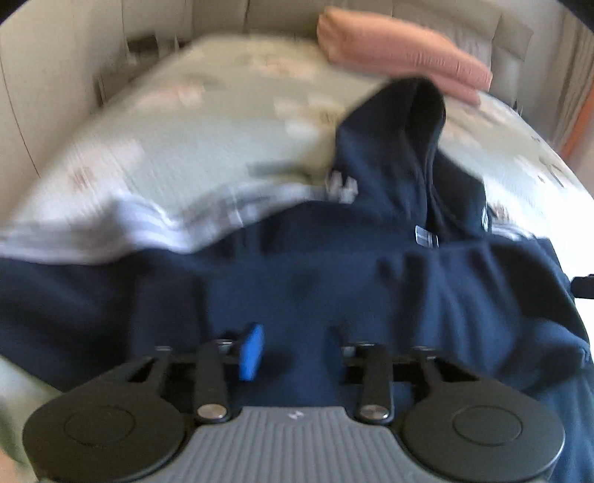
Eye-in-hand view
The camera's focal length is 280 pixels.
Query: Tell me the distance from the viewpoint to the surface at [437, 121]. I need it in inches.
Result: 13.9
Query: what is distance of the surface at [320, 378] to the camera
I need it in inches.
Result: 6.3
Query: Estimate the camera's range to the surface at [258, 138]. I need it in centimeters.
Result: 35.3
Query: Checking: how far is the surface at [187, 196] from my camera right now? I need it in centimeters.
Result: 27.2
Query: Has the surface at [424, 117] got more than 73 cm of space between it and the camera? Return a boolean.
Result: false
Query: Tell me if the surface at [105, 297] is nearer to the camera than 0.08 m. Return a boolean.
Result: false
